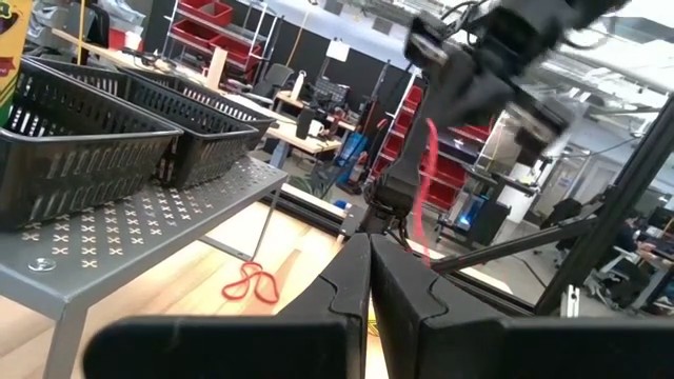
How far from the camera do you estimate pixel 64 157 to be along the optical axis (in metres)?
0.15

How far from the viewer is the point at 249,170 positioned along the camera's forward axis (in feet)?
1.29

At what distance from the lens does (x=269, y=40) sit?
3.98 meters

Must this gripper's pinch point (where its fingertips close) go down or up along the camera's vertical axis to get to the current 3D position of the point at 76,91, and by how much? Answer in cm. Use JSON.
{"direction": "up", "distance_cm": 9.1}

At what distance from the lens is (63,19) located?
6.585ft

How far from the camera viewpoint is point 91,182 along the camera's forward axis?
18.1cm

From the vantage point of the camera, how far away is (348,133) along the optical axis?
3693 mm

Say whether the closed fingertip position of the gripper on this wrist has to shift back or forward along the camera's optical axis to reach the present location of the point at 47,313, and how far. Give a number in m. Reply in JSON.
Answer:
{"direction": "forward", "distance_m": 0.030}

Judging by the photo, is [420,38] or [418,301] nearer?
[418,301]

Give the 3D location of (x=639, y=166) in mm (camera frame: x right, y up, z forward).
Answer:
(494, 42, 555)

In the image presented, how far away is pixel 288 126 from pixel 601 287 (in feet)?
12.80

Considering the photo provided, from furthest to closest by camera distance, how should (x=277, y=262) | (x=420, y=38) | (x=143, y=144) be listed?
(x=277, y=262)
(x=420, y=38)
(x=143, y=144)

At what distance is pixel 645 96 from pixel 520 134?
15.801ft

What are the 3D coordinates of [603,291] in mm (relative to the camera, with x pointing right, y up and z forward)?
(2902, -1082, 3703)

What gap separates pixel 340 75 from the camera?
4.08 metres

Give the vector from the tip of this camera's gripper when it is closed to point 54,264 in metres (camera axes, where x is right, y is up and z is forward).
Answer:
(-0.139, -0.013, 0.042)

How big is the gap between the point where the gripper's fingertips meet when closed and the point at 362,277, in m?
0.04

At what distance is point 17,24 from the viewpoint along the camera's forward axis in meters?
0.21

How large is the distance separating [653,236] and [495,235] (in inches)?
67.66

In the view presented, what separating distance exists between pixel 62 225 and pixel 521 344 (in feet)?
0.71

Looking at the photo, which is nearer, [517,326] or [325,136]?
[517,326]

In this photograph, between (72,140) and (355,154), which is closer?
(72,140)

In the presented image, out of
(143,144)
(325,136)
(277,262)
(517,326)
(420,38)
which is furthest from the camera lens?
(325,136)

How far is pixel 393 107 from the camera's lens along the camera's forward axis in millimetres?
4060

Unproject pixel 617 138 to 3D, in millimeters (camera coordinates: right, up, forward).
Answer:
(3208, 625, 3893)

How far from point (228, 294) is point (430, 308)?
0.37m

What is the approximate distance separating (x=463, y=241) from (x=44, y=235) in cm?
387.9
